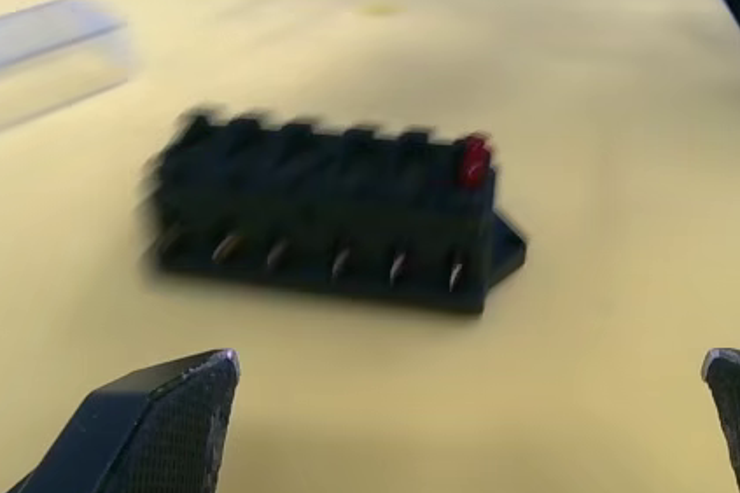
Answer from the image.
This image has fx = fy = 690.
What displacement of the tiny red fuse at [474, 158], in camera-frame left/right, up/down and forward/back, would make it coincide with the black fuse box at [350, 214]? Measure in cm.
left by 3.0 cm, then down by 1.4 cm, then back by 0.0 cm
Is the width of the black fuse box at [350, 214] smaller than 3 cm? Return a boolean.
false
